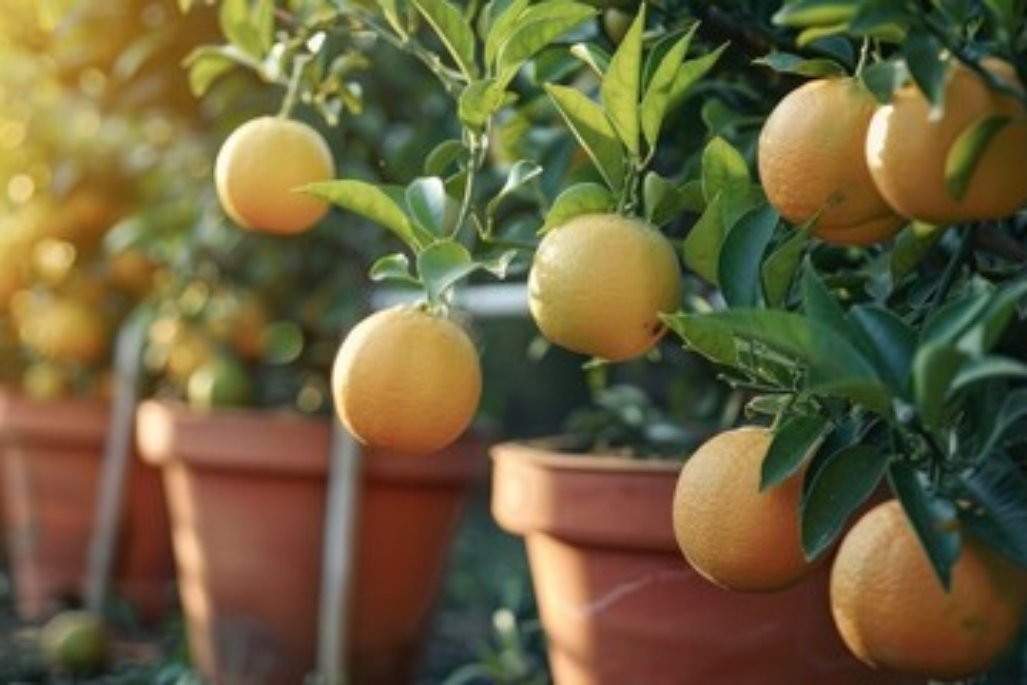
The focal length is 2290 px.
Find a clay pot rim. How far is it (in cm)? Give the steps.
Location: (283, 443)
Edge pixels: (138, 429), (483, 466)
Apparent size = sqrt((483 - 138)**2 + (466 - 429)**2) = 347 px
True size ~ 30.9 cm
Distance = focal length * true size / apparent size = 2290 * 30.9 / 347 = 203.9 cm
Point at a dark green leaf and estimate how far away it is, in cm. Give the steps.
Location: (928, 518)
Edge pixels: (900, 460), (948, 589)
Apparent size = sqrt((948 - 900)**2 + (589 - 460)**2) = 138 px
True size ~ 5.8 cm
Distance = focal length * true size / apparent size = 2290 * 5.8 / 138 = 96.2 cm
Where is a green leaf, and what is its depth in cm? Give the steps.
Location: (788, 343)
Edge pixels: (663, 315), (885, 389)
Apparent size = sqrt((885 - 663)**2 + (389 - 315)**2) = 234 px
True size ~ 9.8 cm
Distance = focal length * true size / apparent size = 2290 * 9.8 / 234 = 95.9 cm
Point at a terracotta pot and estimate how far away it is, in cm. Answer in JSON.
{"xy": [69, 503], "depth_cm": 257.0}
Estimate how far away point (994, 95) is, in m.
0.96
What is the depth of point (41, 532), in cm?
257.1
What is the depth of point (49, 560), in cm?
257.1
